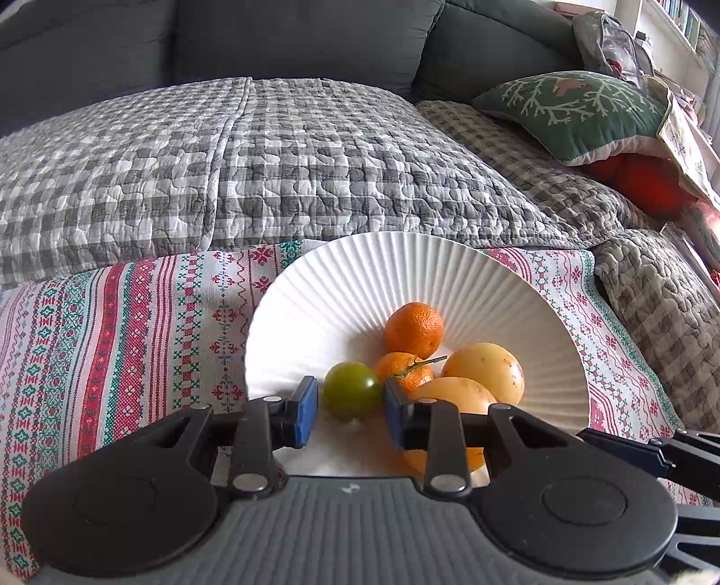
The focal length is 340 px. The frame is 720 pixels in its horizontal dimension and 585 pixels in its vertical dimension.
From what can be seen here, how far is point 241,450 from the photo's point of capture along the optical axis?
7.3 cm

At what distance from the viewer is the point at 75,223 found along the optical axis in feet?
0.679

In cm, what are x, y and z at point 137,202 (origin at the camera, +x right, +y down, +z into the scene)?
(-17.4, -8.6, 22.5)

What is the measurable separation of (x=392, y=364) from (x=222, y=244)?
174mm

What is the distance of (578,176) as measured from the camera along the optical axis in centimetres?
37.9

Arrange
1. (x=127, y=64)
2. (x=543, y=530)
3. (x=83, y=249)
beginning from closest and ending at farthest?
(x=543, y=530), (x=83, y=249), (x=127, y=64)

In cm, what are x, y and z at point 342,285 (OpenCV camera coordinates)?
(-0.5, -1.5, 22.0)

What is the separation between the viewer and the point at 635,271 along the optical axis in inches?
11.01

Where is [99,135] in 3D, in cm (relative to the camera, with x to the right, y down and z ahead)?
(-30.7, -21.2, 28.3)

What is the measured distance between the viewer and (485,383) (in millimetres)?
165

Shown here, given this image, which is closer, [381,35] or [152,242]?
[152,242]

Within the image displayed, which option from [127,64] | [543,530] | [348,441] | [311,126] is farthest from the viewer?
[127,64]

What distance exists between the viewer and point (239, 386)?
0.184m

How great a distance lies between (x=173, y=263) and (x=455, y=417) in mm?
232

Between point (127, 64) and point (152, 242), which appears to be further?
point (127, 64)

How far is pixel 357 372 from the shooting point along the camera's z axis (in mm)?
161

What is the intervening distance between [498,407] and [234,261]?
218 mm

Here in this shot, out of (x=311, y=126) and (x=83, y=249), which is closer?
(x=83, y=249)

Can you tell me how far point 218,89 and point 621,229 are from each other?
2.205 ft

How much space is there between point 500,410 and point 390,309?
0.140m

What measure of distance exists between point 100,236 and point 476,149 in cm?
54.3

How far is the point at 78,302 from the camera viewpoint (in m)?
0.200

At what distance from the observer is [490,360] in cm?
17.2
